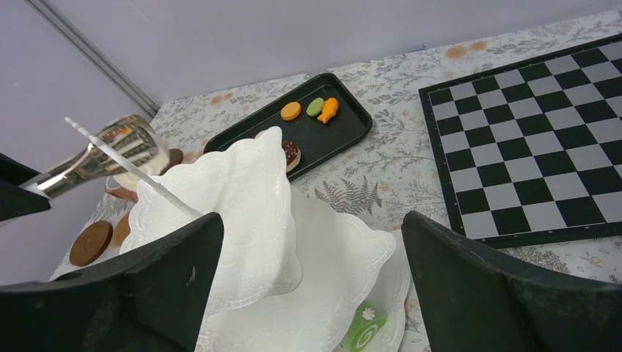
> How much depth separates the surface at (602, 156) from the surface at (174, 84)? (in cm)
53 centimeters
> How much depth separates the surface at (534, 256) from the surface at (380, 122)? (in cm)
22 centimeters
> camera to the surface at (225, 181) distance pls
(in cm)
27 centimeters
> Kindly provide the distance between the surface at (92, 172) and the surface at (380, 122). (in cm)
46 centimeters
> What's the depth to the surface at (92, 172)? (in cm)
31 centimeters
> 60 centimeters — is the surface at (202, 107) closer than that to the camera? Return a boolean.
false
